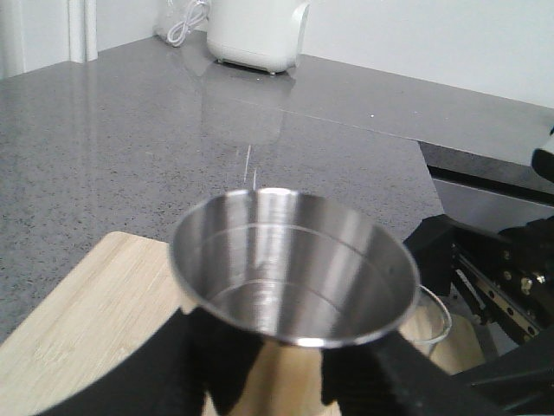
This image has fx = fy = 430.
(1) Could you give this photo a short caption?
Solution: A gripper's view of a shiny cup in a kitchen
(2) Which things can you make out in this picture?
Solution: Metal cup, wooden board, countertop, white appliance, cable, black gripper parts
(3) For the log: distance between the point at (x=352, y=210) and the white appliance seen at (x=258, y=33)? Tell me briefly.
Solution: Around 81.9cm, point to point.
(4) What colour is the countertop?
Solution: Speckled dark grey
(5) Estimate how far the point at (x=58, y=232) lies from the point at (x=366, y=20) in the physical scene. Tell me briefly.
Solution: Roughly 102.1cm in a straight line.
